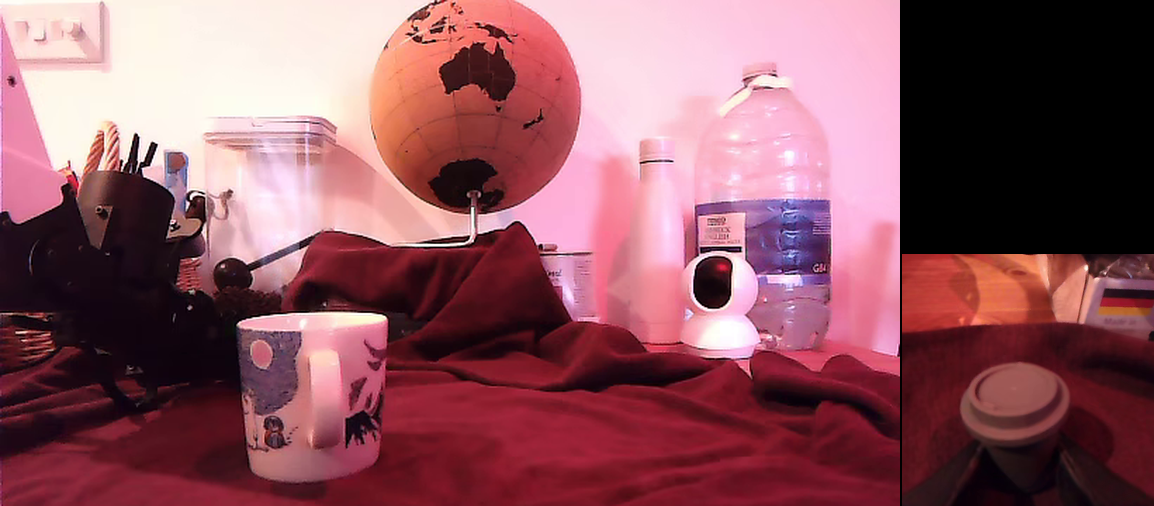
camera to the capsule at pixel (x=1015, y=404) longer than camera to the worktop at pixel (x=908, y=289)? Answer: nope
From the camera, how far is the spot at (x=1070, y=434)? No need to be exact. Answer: 15 cm
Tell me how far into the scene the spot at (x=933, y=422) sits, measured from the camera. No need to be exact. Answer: 14 cm
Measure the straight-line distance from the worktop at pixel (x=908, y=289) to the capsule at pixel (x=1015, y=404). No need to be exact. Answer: 17 cm
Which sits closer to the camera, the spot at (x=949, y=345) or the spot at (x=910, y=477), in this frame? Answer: the spot at (x=910, y=477)
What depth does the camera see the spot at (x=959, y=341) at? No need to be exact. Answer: 16 cm
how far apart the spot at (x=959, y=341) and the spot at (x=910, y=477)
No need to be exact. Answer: 7 cm
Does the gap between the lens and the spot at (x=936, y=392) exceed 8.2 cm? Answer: yep
